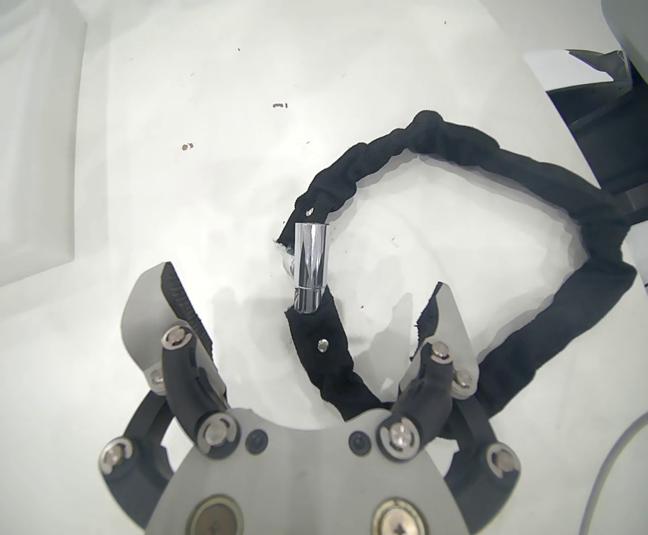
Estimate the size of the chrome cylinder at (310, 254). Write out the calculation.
True size ≈ 4.8 cm
Opposite edges: (308, 313), (312, 222)
Apparent size = √((312 − 308)² + (313 − 222)²) = 91 px
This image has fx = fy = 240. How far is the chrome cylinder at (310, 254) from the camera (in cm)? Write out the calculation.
Distance = focal length × true size / apparent size = 240 × 4.8 / 91 = 12.7 cm
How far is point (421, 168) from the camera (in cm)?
17.0
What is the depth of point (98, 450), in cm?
15.2
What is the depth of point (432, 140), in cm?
15.3
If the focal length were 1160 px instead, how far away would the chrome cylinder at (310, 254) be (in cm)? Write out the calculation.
Distance = focal length × true size / apparent size = 1160 × 4.8 / 91 = 61.2 cm
